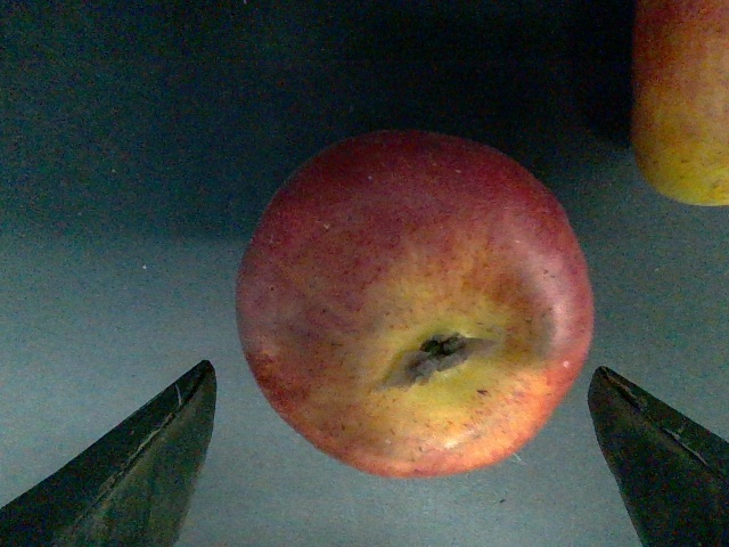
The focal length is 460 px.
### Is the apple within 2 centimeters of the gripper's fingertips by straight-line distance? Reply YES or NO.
NO.

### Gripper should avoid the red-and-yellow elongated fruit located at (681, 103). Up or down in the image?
Down.

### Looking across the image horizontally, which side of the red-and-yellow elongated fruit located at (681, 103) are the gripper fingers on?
Left.

